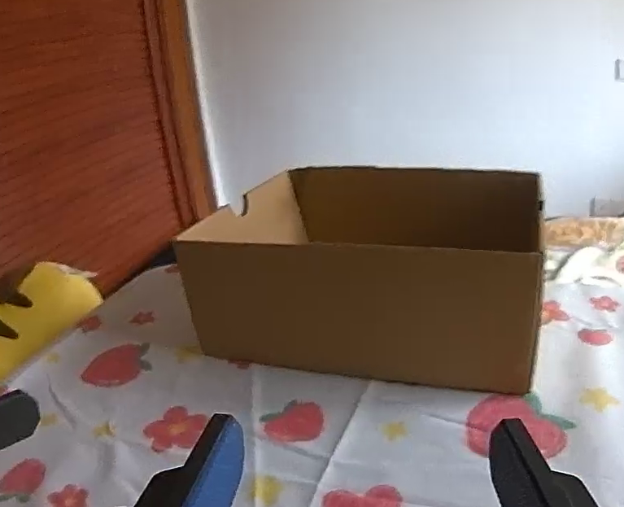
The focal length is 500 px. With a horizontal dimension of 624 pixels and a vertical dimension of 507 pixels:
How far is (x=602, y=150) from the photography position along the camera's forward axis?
1.796 m

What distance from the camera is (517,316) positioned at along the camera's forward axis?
1.093ft

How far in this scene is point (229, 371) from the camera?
1.470ft

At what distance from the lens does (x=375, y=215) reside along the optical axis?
59.6 cm

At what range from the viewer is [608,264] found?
1057 millimetres

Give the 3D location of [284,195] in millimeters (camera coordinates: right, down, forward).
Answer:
(-34, -70, 605)

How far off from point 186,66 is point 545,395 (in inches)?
88.39

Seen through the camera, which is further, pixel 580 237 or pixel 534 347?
pixel 580 237

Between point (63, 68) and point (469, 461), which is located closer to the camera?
point (469, 461)

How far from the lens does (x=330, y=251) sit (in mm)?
369

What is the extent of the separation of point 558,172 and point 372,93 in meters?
0.863

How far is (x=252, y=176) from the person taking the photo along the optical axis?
247.4cm

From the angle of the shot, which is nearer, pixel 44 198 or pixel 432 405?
pixel 432 405

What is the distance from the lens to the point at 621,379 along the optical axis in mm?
350

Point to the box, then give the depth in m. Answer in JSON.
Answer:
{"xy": [365, 290], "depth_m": 0.371}

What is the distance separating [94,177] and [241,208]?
717 mm

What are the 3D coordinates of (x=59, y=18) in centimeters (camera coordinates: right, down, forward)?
(-56.8, -52.5, 92.5)

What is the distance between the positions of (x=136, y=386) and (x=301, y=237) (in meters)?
0.282
